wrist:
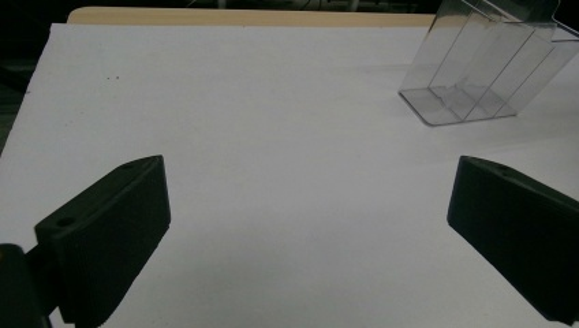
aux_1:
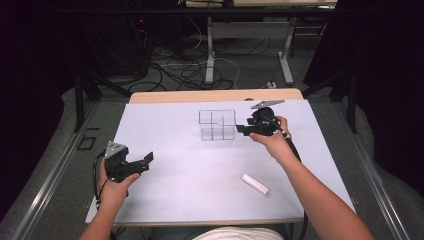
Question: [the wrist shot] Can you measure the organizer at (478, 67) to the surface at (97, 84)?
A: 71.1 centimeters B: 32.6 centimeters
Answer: B

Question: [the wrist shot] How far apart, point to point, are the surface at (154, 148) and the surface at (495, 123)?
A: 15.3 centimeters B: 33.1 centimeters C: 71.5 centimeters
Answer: B

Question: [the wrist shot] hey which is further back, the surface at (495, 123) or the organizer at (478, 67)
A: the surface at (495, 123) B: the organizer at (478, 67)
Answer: A

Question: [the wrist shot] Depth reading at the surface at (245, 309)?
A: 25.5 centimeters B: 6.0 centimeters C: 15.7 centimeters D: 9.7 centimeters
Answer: C

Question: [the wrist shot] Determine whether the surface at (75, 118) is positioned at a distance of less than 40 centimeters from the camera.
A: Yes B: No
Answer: A

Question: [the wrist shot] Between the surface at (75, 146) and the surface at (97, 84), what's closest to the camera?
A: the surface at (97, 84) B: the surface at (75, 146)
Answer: B

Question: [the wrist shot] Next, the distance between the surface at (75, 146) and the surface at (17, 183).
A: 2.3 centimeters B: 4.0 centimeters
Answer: B

